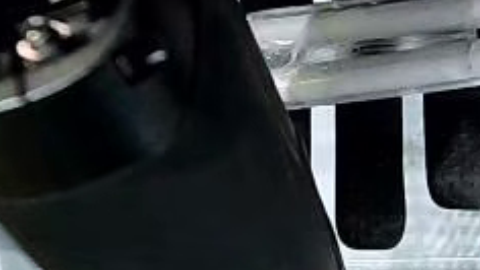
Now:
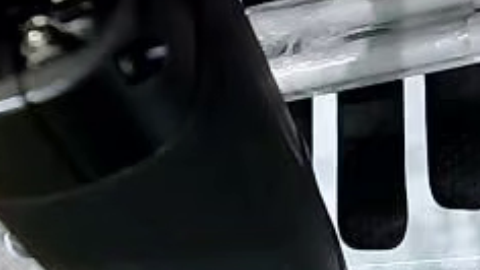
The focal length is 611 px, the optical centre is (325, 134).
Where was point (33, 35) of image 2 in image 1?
on the gripper
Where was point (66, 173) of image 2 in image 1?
on the gripper
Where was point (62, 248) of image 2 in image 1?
on the gripper
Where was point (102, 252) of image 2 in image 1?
on the gripper
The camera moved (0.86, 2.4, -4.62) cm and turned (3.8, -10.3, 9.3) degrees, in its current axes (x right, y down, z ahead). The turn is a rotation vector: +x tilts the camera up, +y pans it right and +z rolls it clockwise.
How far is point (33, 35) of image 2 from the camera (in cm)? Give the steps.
Same point in image 1: it moves with the camera, so can't triangulate
Depth ≈ 4.8 cm
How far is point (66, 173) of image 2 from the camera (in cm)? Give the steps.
Same point in image 1: it moves with the camera, so can't triangulate
Depth ≈ 5.0 cm
